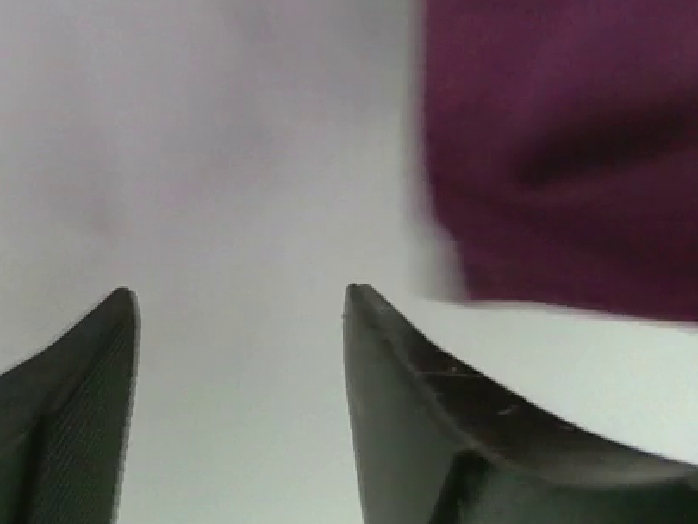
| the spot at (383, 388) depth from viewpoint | 110 mm. |
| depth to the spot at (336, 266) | 186 mm. |
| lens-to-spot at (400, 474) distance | 100 mm. |
